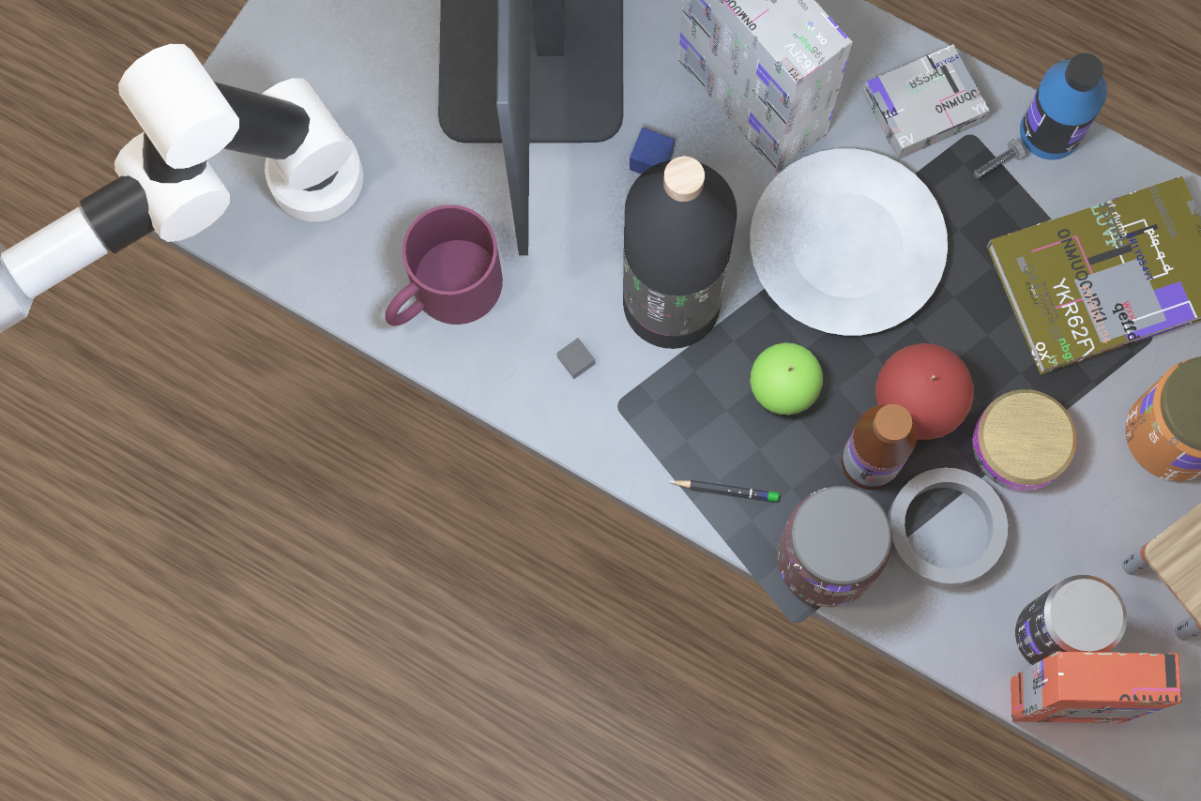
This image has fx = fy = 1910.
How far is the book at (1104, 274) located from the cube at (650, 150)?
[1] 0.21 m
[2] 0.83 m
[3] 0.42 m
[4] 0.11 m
3
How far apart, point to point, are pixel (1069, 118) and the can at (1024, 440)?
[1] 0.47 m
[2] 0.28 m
2
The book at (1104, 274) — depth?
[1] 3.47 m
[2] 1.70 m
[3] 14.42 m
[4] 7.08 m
2
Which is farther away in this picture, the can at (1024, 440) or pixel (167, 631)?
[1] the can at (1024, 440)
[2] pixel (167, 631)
2
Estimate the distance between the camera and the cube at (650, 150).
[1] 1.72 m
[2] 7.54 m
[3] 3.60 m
1
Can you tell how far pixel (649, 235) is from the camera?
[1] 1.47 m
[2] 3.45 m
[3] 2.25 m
1
